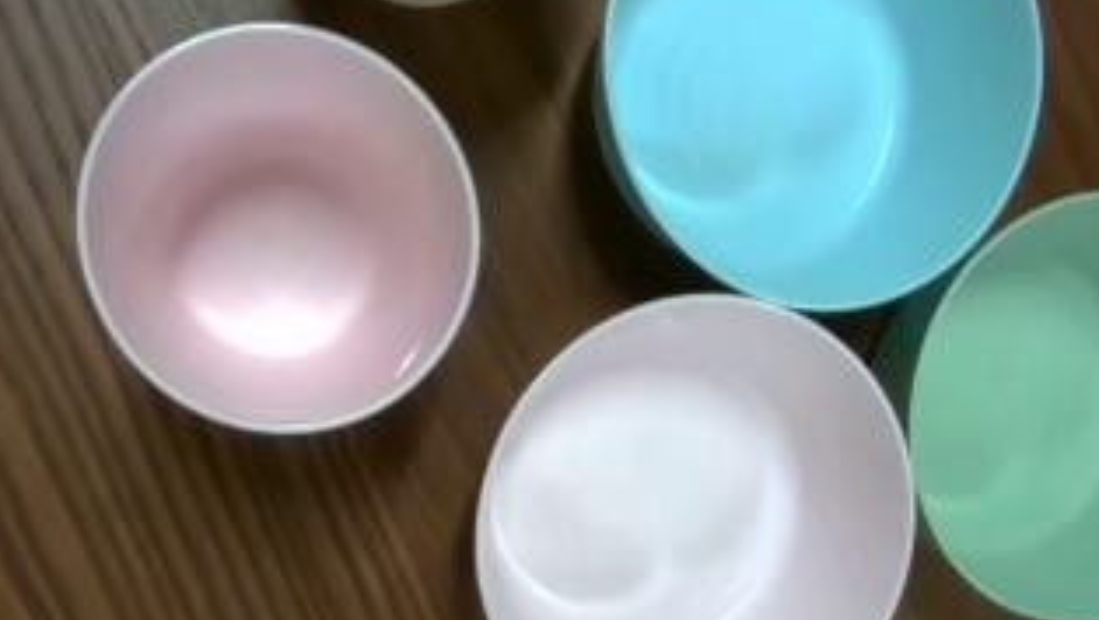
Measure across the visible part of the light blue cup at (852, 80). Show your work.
Real span: about 11.4 cm
Edge pixels: (603, 80), (1041, 80)
Apparent span = 1041 - 603 = 438 px
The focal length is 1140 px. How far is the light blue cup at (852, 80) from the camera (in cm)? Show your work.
Depth = focal length * real span / apparent span = 1140 * 11.4 / 438 = 29.7 cm
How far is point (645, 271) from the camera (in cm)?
32.3
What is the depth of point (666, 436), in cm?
32.7
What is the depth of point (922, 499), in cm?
32.0
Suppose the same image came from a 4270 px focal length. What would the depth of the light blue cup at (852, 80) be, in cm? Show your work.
Depth = focal length * real span / apparent span = 4270 * 11.4 / 438 = 111.1 cm
